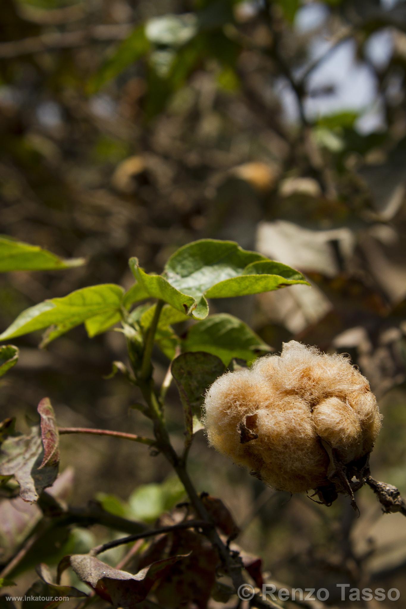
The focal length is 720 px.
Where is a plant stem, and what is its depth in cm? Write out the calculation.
Location: (149, 535)
Edges: (90, 552), (207, 522)
Size in the image = sqrt((207 - 90)**2 + (552 - 522)**2) = 121 px
True size ~ 4.1 cm
Depth = focal length * true size / size in the image = 720 * 4.1 / 121 = 24.4 cm
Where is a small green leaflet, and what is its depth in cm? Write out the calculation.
Location: (214, 275)
Edges: (137, 281), (300, 273)
Size in the image = sqrt((300 - 137)**2 + (281 - 273)**2) = 163 px
True size ~ 5.7 cm
Depth = focal length * true size / size in the image = 720 * 5.7 / 163 = 25.2 cm
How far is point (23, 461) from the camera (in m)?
0.256
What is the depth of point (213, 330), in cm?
29.2
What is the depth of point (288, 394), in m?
0.219
